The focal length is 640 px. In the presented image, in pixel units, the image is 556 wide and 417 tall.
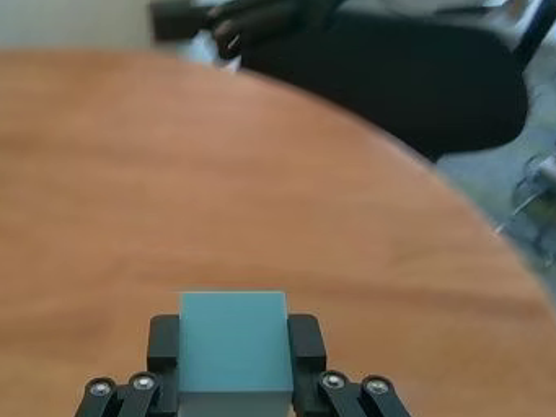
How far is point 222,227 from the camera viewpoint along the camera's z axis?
387 millimetres

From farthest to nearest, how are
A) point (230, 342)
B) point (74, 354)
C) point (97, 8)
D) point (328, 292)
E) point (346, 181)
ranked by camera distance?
point (97, 8) → point (346, 181) → point (328, 292) → point (74, 354) → point (230, 342)

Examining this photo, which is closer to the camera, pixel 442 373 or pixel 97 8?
pixel 442 373

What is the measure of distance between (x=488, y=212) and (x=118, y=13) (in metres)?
1.050

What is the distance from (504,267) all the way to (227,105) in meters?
0.224

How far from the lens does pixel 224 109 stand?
48.2cm

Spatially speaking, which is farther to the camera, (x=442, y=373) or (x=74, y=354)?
(x=442, y=373)

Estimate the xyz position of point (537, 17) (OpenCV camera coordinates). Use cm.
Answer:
(48.5, -36.3, 125.1)

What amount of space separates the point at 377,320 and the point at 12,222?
217 mm

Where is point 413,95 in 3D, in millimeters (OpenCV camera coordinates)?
(240, -206, 1181)

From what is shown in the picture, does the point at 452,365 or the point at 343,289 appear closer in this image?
the point at 452,365

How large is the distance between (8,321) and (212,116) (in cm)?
22.0

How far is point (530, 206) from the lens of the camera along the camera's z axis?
5.465 ft

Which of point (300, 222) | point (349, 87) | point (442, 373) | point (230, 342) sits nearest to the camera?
point (230, 342)

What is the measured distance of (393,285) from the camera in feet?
1.214

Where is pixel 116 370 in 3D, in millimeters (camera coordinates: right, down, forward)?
(-78, 78, 306)

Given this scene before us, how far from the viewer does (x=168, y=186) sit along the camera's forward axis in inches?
16.14

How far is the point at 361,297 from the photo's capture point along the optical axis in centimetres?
36.1

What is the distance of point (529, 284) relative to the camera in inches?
15.15

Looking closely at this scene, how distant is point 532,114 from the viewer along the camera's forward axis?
6.612ft

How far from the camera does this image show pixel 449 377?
330 millimetres

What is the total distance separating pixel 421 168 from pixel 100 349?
0.829 ft

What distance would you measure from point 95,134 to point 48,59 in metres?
0.116
